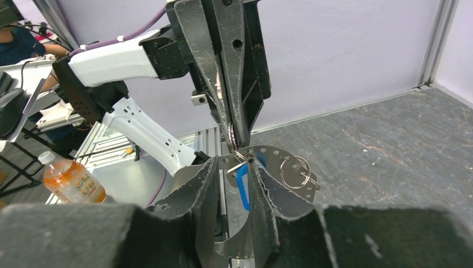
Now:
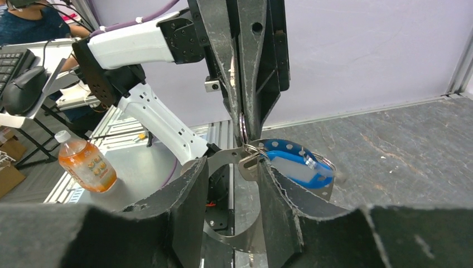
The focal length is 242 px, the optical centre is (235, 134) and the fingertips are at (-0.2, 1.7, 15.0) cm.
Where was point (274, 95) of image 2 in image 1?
[258, 103]
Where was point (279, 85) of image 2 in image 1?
[262, 94]
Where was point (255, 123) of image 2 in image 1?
[244, 131]
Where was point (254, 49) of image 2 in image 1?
[236, 64]
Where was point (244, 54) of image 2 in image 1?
[227, 69]
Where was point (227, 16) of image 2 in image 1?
[209, 35]
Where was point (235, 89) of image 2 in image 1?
[223, 101]
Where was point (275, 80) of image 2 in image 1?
[257, 90]
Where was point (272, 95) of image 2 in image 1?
[256, 103]
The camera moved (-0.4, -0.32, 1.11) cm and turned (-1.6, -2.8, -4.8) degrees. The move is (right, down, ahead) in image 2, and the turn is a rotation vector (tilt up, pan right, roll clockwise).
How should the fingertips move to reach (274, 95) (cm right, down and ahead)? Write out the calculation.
In image 1: (258, 103)
Lens distortion: small
Corrected for the turn = (258, 103) rotated by (1.6, 2.8, 4.8) degrees = (273, 98)
Shift in y = 98 - 95 = 3 px, too small to triangulate
Depth: about 20.6 cm
Right of the camera = (x - centre x) * depth / focal length = (274 - 235) * 20.6 / 242 = 3.3 cm
Down from the camera = (y - centre y) * depth / focal length = (95 - 134) * 20.6 / 242 = -3.3 cm
Offset = (right, down, depth) - fingertips = (3.3, -3.3, 20.6) - (-0.2, 1.7, 15.0) = (3.5, -5.0, 5.6) cm
Between the fingers? no
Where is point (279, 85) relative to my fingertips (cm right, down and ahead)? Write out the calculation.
In image 1: (262, 94)
Lens distortion: small
Corrected for the turn = (262, 94) rotated by (1.6, 2.8, 4.8) degrees = (278, 90)
Shift in y = 90 - 85 = 5 px, too small to triangulate
Depth: about 20.6 cm
Right of the camera = (x - centre x) * depth / focal length = (279 - 235) * 20.6 / 242 = 3.7 cm
Down from the camera = (y - centre y) * depth / focal length = (85 - 134) * 20.6 / 242 = -4.2 cm
Offset = (right, down, depth) - fingertips = (3.7, -4.2, 20.6) - (-0.2, 1.7, 15.0) = (3.9, -5.9, 5.6) cm
Between the fingers? no
